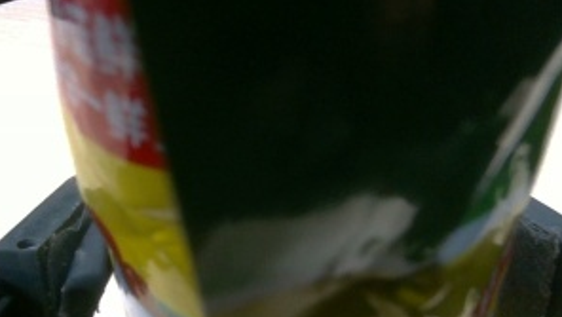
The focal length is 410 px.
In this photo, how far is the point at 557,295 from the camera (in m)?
0.07

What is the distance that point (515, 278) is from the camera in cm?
8.1

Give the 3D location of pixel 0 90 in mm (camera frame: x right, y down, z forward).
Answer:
(-217, -53, 298)

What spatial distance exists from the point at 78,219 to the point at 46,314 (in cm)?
1.7

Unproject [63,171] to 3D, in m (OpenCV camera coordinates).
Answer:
(-0.118, 0.007, 0.214)

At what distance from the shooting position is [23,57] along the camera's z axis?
35.0 cm

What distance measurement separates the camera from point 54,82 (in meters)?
0.31

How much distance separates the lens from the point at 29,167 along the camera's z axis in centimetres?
21.6

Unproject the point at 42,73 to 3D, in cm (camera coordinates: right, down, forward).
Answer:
(-19.6, -7.0, 32.1)

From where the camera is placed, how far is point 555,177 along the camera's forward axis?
0.686 ft

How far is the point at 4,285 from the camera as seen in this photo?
2.39 inches

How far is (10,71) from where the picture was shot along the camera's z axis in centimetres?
32.7

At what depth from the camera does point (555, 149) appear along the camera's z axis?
228 millimetres
